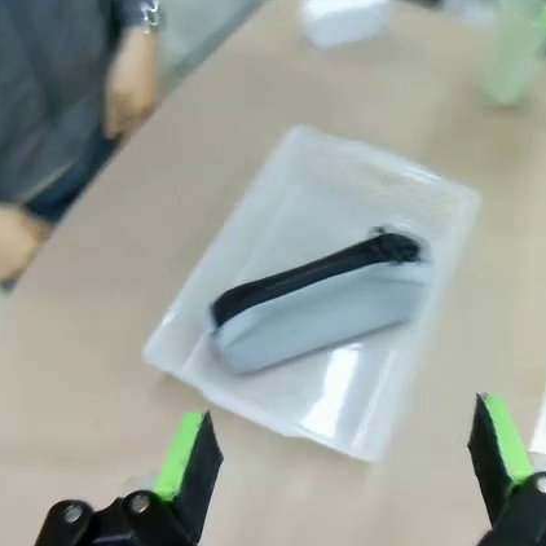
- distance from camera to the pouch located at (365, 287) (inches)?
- Around 16 in.
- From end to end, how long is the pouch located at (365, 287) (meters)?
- around 0.21 m
